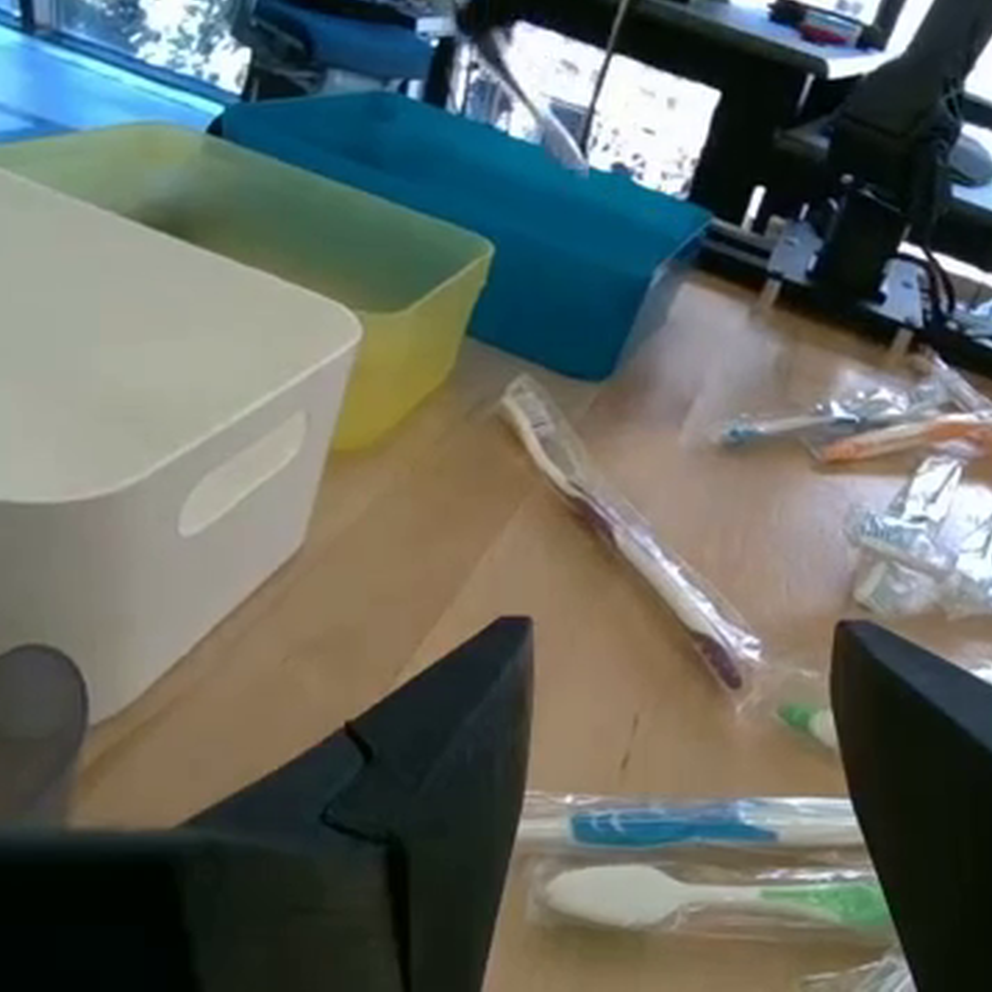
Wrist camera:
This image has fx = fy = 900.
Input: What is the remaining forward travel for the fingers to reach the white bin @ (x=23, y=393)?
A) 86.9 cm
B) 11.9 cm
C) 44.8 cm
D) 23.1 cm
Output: D
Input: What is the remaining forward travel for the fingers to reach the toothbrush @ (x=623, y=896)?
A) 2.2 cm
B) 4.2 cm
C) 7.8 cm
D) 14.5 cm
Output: C
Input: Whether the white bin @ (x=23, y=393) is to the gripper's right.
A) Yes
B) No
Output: B
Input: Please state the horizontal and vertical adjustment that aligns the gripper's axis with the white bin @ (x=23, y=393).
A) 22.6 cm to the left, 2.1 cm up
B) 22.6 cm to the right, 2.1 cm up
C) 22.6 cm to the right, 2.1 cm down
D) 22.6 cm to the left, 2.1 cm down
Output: D
